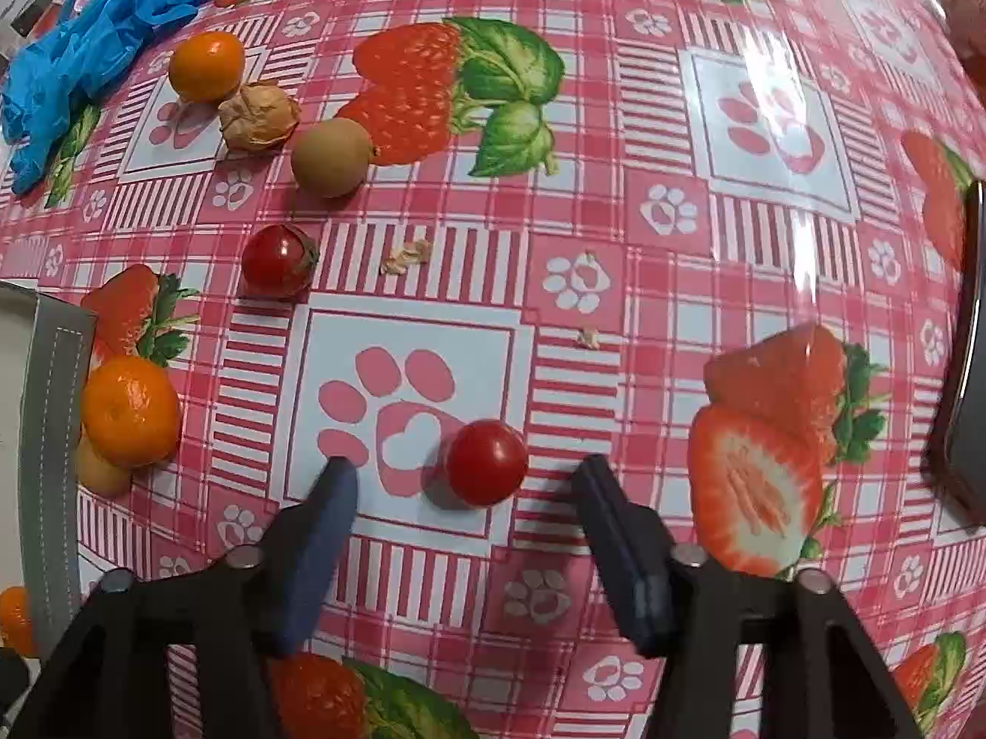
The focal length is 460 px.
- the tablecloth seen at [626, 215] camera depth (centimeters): 13.7
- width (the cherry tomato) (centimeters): 2.4
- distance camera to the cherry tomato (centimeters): 11.2
